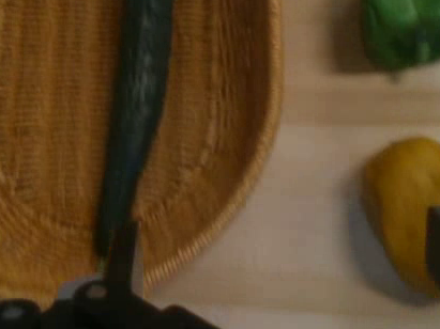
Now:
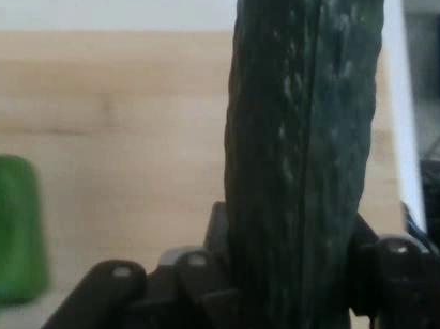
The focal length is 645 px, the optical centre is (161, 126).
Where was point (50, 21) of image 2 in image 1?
out of view
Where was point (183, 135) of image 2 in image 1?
out of view
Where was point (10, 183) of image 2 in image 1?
out of view
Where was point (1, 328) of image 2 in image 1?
[415, 78]
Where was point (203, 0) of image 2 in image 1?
out of view
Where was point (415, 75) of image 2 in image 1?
out of view
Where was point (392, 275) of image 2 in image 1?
on the gripper
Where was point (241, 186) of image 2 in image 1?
out of view
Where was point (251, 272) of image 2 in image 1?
out of view
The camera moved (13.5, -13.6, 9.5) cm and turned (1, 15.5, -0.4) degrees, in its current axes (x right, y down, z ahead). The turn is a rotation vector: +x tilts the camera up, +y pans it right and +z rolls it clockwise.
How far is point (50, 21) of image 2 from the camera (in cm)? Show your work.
Same point in image 1: out of view, so can't triangulate
Depth by eye ≈ 43.2 cm
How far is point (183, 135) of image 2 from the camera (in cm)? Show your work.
Same point in image 1: out of view, so can't triangulate
Depth by eye ≈ 40.8 cm
